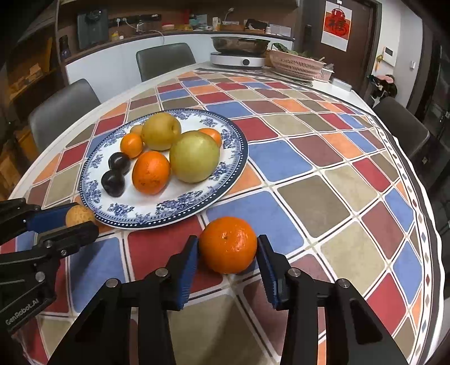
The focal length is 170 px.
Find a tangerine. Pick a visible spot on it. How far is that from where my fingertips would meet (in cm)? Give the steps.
Where the fingertips would meet: pixel (229, 241), depth ~ 12.9 cm
Tangerine: pixel (227, 242), depth ~ 10.4 cm
Forward = object depth - fingertip depth = 10.4 - 12.9 = -2.5 cm
Right of the fingertips ~ -0.1 cm
Down from the fingertips ~ -0.6 cm
Distance = sqrt(forward**2 + right**2 + down**2) = sqrt((-2.5)**2 + (-0.1)**2 + (-0.6)**2) = 2.6 cm
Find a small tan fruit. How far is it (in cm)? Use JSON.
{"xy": [78, 214], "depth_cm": 9.8}
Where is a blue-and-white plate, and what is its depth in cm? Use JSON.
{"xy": [133, 210], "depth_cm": 14.1}
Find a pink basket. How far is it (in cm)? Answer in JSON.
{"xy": [292, 65], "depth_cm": 47.5}
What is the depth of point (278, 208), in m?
0.161
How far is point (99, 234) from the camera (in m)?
0.133
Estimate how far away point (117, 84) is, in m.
0.757
